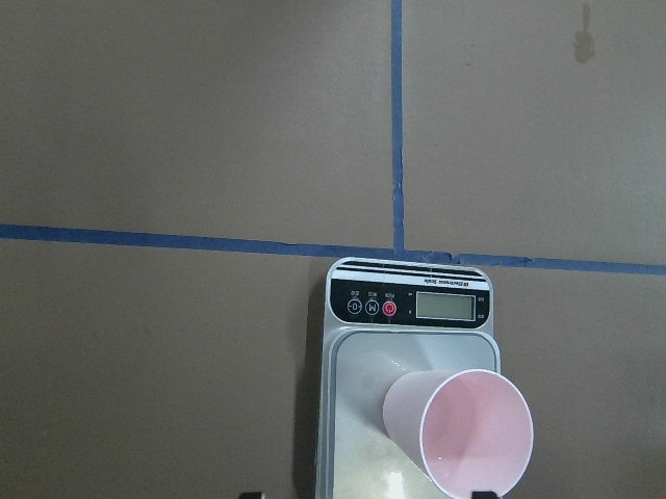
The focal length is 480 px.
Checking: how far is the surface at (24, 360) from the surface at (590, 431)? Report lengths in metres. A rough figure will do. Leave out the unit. 0.48
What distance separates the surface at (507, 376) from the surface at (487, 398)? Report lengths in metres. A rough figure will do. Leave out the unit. 0.12
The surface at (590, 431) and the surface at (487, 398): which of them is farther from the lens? surface at (590, 431)
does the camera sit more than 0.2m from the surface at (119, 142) yes
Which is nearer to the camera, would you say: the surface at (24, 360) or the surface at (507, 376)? surface at (24, 360)
